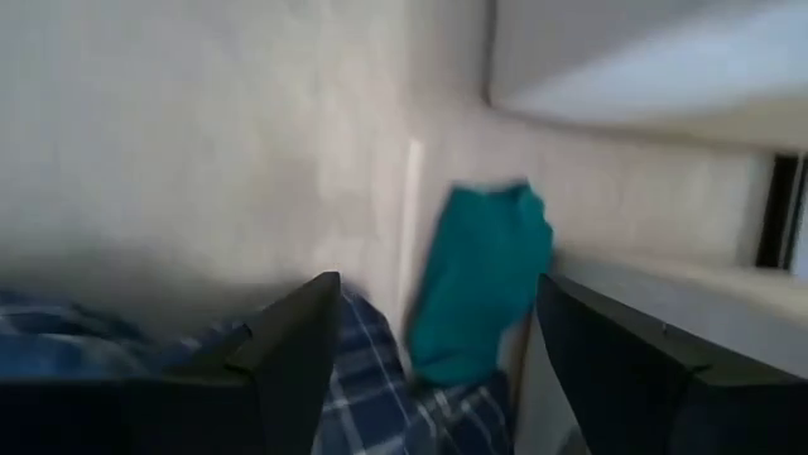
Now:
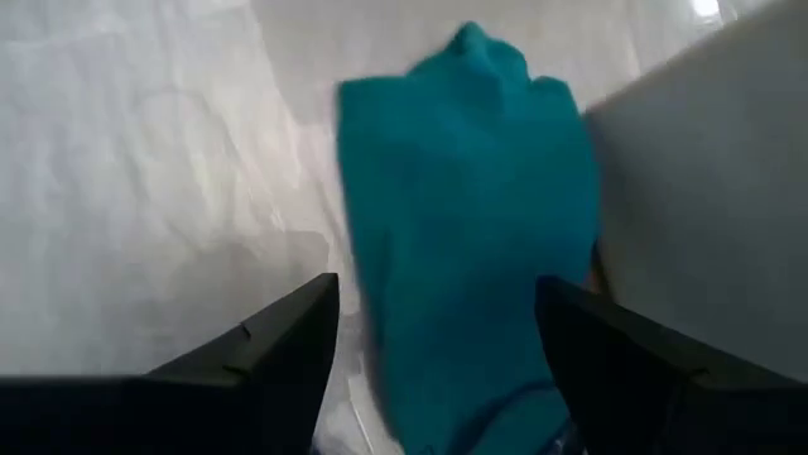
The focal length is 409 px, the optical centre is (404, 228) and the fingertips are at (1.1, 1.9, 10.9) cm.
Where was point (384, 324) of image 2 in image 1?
[425, 302]
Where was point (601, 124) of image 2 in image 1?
[561, 258]
